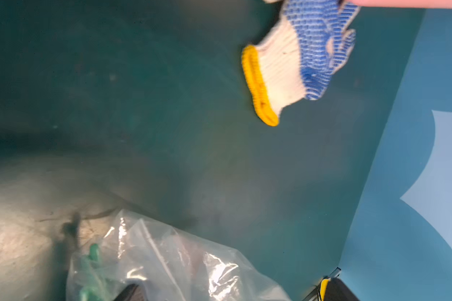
Considering only the image's vertical axis, the way the blue-and-white glove lies from the yellow cuff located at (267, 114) is up.
Best lateral move for the gripper to clear the yellow cuff: left.
As viewed by the camera, the blue-and-white glove sits, relative to the gripper fingers, on the right.
